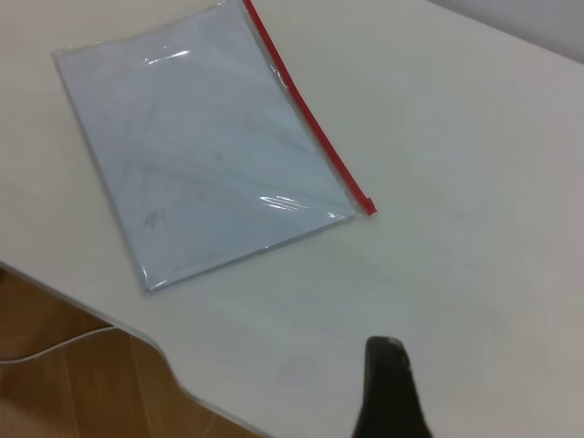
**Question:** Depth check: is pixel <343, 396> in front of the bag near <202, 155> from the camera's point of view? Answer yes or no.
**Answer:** Yes.

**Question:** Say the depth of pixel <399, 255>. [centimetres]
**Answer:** 53.2

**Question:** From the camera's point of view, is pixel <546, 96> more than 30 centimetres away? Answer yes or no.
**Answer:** Yes.

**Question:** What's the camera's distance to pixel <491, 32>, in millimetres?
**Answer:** 719

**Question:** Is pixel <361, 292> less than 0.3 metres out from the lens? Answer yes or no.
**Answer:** No.

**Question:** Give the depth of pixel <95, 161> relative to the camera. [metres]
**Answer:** 0.549

